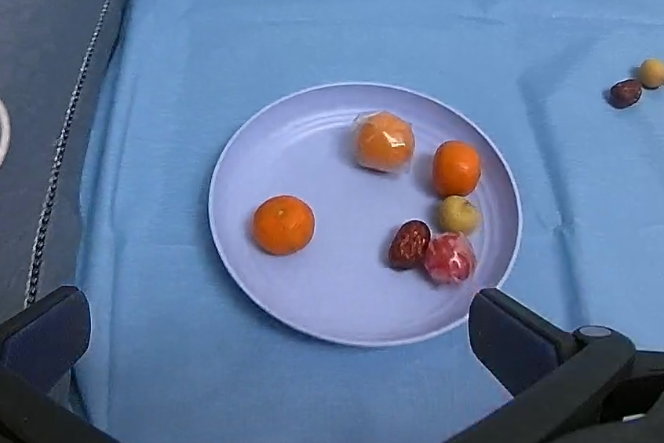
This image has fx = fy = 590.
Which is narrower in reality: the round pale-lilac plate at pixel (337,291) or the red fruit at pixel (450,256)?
The red fruit.
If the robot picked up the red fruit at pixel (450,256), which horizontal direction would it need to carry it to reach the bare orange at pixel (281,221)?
Left.
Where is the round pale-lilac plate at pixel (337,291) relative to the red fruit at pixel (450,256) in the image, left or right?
Left.
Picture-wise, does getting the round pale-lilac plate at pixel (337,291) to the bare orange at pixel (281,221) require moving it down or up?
Up.
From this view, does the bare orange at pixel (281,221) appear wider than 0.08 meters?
No.
